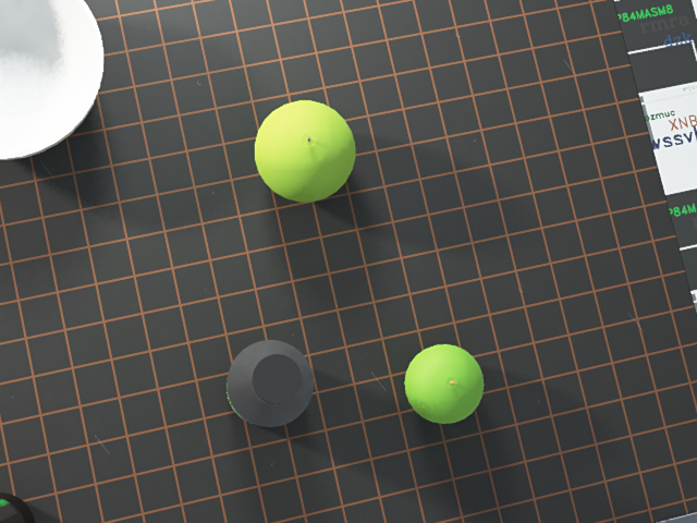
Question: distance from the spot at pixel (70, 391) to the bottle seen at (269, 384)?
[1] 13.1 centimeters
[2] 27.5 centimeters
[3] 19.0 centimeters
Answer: 2

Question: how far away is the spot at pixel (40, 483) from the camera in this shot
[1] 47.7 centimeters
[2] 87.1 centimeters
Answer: 2

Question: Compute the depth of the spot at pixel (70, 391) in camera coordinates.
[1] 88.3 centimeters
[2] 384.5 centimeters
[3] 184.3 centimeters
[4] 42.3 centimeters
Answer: 1

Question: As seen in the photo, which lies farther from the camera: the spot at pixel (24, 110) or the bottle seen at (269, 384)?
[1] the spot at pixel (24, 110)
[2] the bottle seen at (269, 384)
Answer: 1

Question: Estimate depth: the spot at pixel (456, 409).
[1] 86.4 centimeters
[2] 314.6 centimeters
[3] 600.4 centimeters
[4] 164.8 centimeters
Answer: 1

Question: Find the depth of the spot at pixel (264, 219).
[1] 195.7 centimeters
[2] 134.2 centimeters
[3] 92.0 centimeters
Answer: 3

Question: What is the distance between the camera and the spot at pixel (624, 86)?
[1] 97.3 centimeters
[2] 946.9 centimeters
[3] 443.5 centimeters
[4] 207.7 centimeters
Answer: 1

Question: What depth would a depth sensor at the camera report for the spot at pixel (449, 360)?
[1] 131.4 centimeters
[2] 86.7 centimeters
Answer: 2

